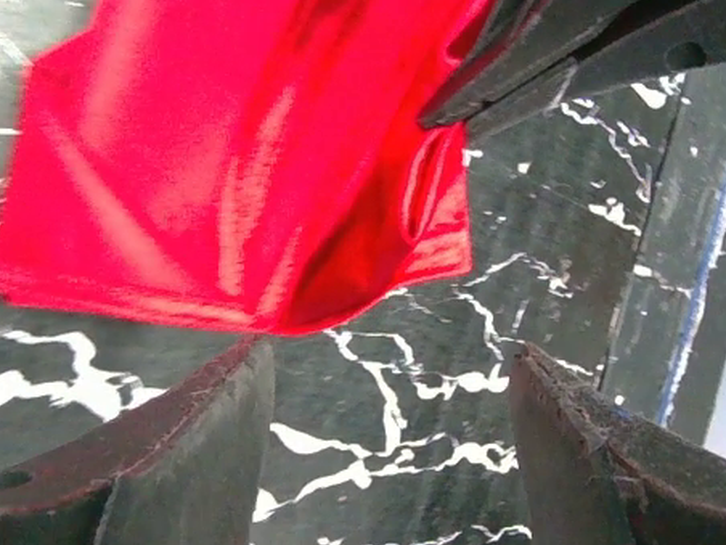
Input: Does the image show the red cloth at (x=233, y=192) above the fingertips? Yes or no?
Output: Yes.
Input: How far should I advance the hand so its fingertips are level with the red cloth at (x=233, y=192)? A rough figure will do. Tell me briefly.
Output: Something like 8 cm.
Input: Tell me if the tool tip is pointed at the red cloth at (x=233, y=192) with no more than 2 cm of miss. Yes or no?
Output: No
